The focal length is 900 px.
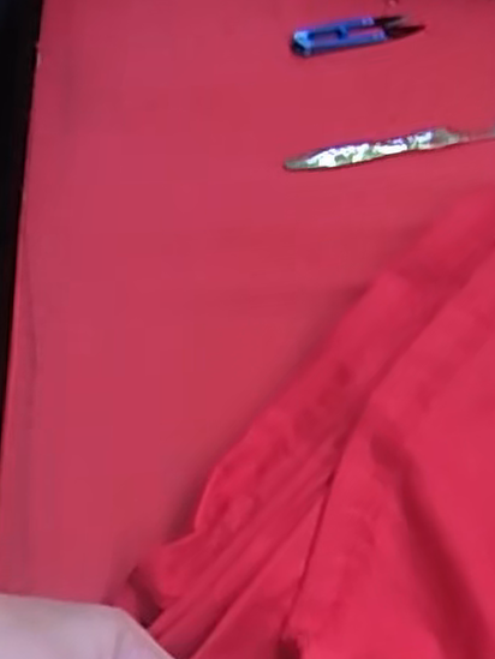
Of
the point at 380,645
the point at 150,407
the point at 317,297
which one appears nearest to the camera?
the point at 380,645

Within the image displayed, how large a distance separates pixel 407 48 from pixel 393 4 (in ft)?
0.14

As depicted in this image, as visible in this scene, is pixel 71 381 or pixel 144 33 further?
pixel 144 33

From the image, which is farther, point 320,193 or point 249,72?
point 249,72

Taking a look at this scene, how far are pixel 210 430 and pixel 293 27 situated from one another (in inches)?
13.27

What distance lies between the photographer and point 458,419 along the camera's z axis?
1.374 feet

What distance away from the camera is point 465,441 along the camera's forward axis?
1.353ft

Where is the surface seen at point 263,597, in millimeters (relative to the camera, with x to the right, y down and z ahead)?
(6, 105, 363)

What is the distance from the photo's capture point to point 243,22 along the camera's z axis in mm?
632

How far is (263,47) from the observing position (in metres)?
0.61

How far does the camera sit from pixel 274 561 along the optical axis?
0.37 m

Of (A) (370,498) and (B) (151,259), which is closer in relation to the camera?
(A) (370,498)

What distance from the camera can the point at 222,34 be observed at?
620 mm

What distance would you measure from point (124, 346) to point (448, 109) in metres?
0.28

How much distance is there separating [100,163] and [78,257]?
74 millimetres

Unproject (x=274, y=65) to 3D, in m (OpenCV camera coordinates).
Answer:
(0.018, -0.180, 0.602)

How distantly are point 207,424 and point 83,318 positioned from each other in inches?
3.60

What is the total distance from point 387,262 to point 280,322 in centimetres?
6.9

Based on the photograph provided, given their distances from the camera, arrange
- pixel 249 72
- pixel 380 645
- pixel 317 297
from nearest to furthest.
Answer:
pixel 380 645 → pixel 317 297 → pixel 249 72

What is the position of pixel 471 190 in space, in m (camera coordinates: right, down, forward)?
(0.132, -0.082, 0.528)

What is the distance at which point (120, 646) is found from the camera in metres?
0.27

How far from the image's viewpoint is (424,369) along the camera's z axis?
43.3 centimetres

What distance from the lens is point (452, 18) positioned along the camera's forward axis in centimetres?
65.7
